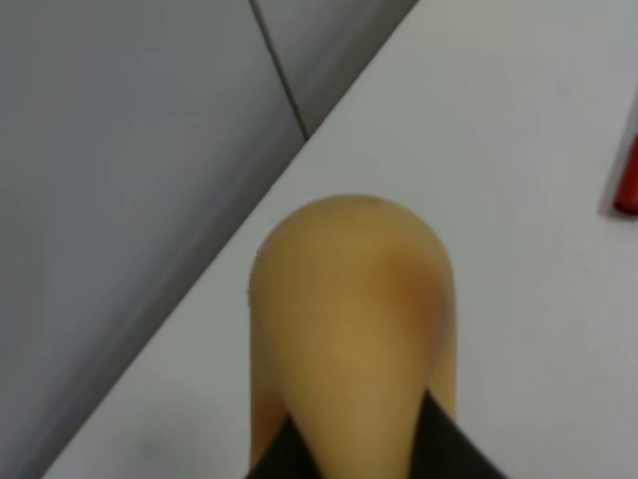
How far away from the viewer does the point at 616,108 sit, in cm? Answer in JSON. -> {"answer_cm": 36.4}
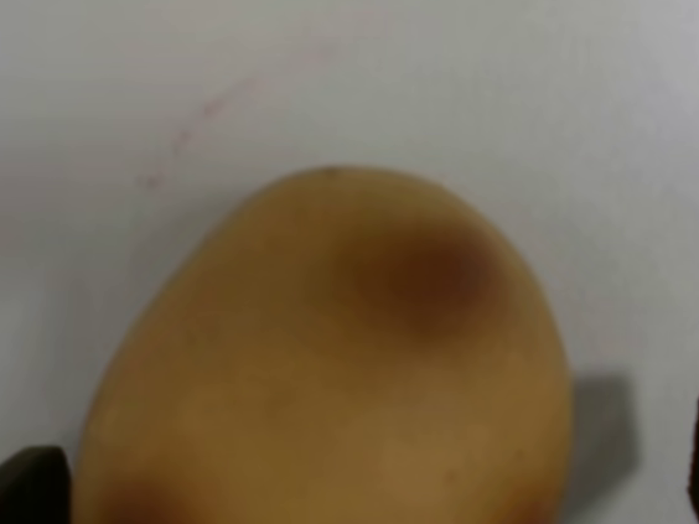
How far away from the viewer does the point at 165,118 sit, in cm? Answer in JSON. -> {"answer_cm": 12.3}
